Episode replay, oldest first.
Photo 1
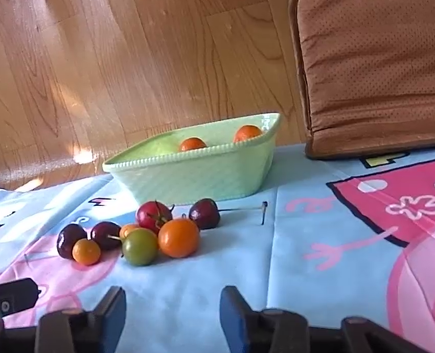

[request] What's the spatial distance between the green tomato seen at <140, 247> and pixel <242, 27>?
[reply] The distance separating the green tomato seen at <140, 247> and pixel <242, 27> is roughly 14 inches.
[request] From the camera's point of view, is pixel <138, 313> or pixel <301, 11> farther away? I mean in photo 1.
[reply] Between pixel <301, 11> and pixel <138, 313>, the object deeper in the scene is pixel <301, 11>.
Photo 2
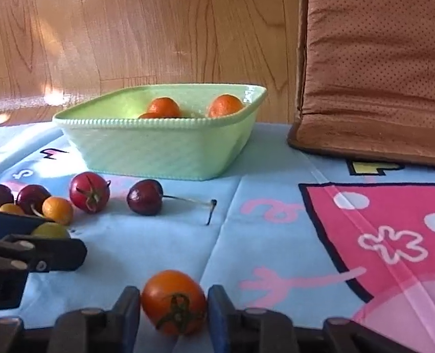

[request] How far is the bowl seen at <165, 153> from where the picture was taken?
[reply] From where the picture was taken, the bowl seen at <165, 153> is about 12 inches away.
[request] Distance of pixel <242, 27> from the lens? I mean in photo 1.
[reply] Relative to the camera, pixel <242, 27> sits at a depth of 20 inches.
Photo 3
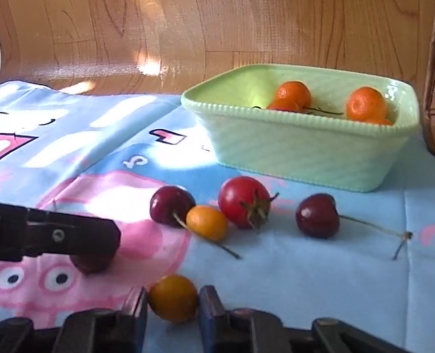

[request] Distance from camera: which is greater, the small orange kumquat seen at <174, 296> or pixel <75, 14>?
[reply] Of the small orange kumquat seen at <174, 296> and pixel <75, 14>, the more distant from the viewpoint is pixel <75, 14>.
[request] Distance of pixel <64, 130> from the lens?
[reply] The camera sees pixel <64, 130> at a depth of 15 inches.
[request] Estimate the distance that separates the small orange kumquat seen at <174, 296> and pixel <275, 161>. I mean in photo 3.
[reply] The small orange kumquat seen at <174, 296> and pixel <275, 161> sit about 6 inches from each other.
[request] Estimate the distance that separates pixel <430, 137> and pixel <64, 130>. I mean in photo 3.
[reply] Taking depth into account, pixel <430, 137> and pixel <64, 130> are 15 inches apart.
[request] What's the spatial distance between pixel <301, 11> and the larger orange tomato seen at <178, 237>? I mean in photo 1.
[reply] The estimated distance from the larger orange tomato seen at <178, 237> to pixel <301, 11> is 15 inches.
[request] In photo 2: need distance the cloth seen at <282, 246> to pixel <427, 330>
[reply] Taking depth into account, the cloth seen at <282, 246> and pixel <427, 330> are 4 inches apart.
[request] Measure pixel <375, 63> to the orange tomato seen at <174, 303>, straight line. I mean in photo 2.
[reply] Going straight from pixel <375, 63> to the orange tomato seen at <174, 303> covers 16 inches.
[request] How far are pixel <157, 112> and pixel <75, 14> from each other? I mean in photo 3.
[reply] The real-world distance between pixel <157, 112> and pixel <75, 14> is approximately 10 inches.
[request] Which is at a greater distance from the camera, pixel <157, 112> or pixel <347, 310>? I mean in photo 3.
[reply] Depth comparison of pixel <157, 112> and pixel <347, 310>: the farther is pixel <157, 112>.
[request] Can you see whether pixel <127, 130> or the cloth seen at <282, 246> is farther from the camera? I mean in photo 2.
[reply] Of pixel <127, 130> and the cloth seen at <282, 246>, the camera is farther from pixel <127, 130>.
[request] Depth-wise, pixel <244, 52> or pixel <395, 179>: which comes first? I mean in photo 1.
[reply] Out of pixel <244, 52> and pixel <395, 179>, closest to the camera is pixel <395, 179>.
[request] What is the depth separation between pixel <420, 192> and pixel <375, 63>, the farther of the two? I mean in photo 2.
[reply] The depth of pixel <375, 63> exceeds that of pixel <420, 192> by 6 inches.
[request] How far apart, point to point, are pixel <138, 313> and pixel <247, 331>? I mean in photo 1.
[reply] The 3D distance between pixel <138, 313> and pixel <247, 331> comes to 5 inches.
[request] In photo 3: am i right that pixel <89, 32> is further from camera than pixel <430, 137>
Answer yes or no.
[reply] Yes
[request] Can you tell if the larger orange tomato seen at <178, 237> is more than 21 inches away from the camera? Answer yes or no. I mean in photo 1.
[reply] No
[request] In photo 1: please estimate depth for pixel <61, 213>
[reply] The estimated depth of pixel <61, 213> from the camera is 17 inches.
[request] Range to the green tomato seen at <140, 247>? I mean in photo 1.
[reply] In camera coordinates, the green tomato seen at <140, 247> has a depth of 10 inches.
